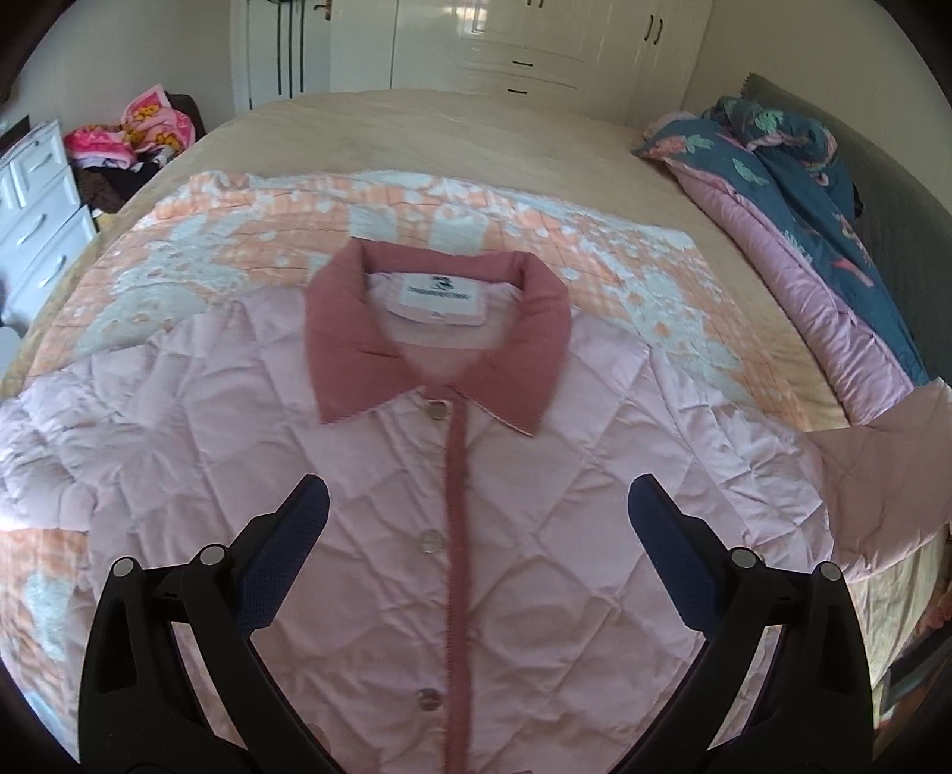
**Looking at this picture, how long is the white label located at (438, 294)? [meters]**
0.072 m, roughly.

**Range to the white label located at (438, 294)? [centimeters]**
That's 32.5 cm.

